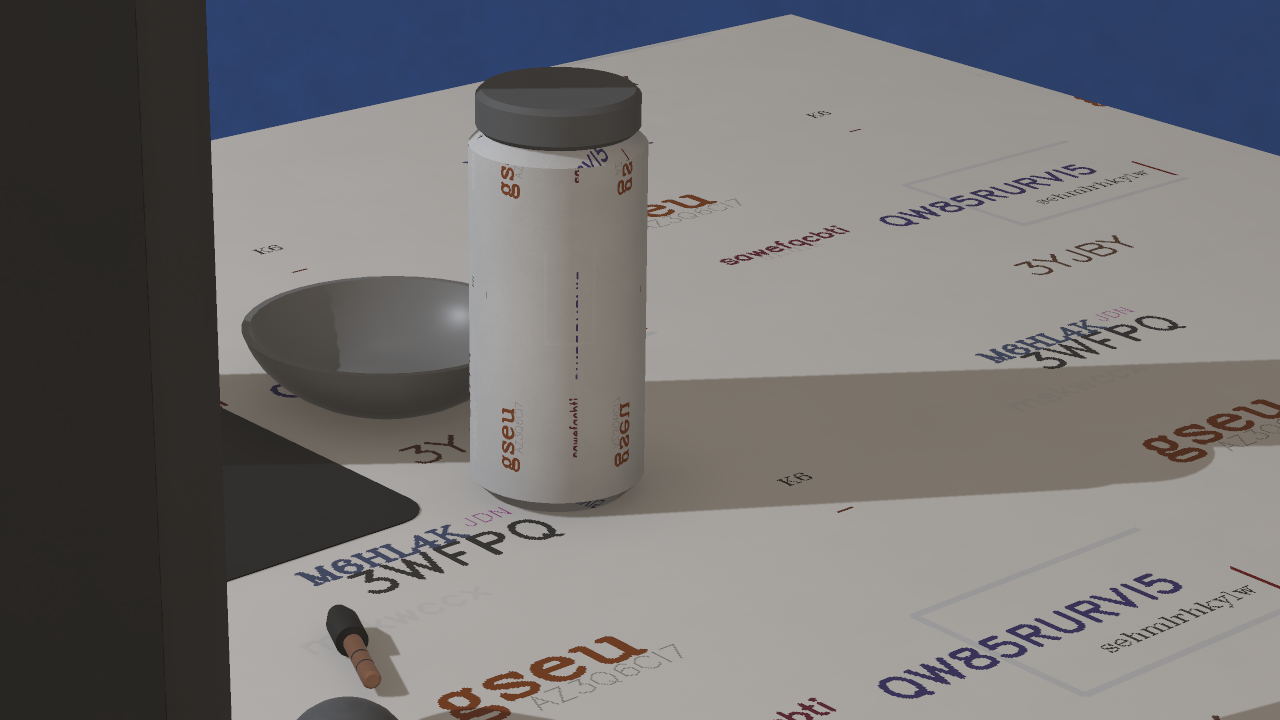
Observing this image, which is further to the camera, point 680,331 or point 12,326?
point 680,331

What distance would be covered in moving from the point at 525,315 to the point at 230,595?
0.14 metres

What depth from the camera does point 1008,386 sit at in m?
1.30

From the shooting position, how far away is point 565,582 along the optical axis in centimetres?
112.2

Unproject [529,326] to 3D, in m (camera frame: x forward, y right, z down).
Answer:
(1.149, -0.039, -0.012)

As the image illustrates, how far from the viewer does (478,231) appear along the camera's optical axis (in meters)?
1.15

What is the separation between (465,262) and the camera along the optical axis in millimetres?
1438

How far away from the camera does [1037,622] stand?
109.7 cm

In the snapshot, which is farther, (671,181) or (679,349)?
(671,181)

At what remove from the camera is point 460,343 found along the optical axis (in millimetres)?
1311

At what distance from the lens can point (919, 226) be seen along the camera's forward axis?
149.3 centimetres

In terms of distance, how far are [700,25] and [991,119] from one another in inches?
106.66

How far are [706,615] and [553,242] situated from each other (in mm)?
143

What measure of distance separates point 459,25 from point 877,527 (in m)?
3.17

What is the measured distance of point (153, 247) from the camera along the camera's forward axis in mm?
518

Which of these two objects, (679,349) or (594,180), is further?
(679,349)

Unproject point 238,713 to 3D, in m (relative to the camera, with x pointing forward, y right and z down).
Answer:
(1.026, -0.127, 0.112)
